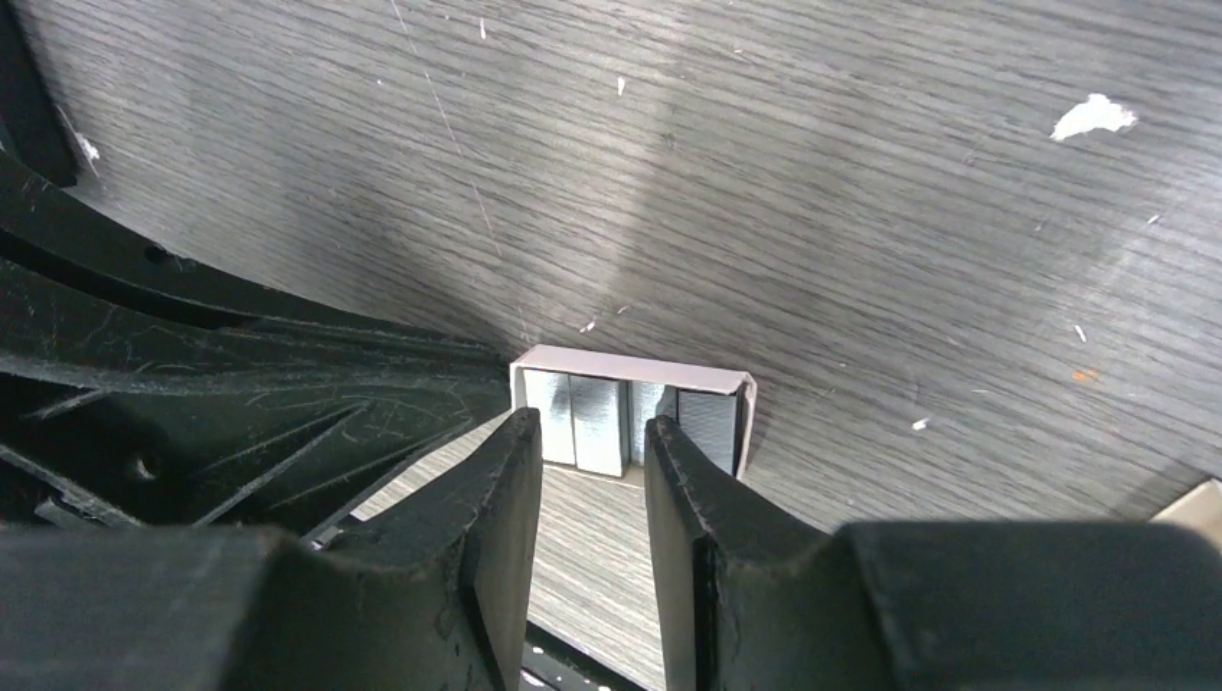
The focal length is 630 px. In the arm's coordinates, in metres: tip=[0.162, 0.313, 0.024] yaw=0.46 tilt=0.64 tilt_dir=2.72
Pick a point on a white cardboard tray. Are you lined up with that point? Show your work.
White cardboard tray: pixel (634, 366)
Going straight down, the gripper lands at: (602, 416)
Error right in the picture ~ 0.006 m
Error up in the picture ~ 0.013 m
Picture right, in the arm's axes = (cos(yaw), sin(yaw)) = (cos(0.46), sin(0.46)) = (0.896, 0.444)
Picture up, in the arm's axes = (-sin(yaw), cos(yaw)) = (-0.444, 0.896)
Move = error right * picture right + error up * picture up = 0.006 * (0.896, 0.444) + 0.013 * (-0.444, 0.896) = (0.000, 0.014) m
New position = tip + move = (0.162, 0.313) + (0.000, 0.014) = (0.162, 0.327) m
Length of the move = sqrt(0.000**2 + 0.014**2) = 0.014 m
Lined up (within 0.02 m)? 0.014 < 0.02, so yes
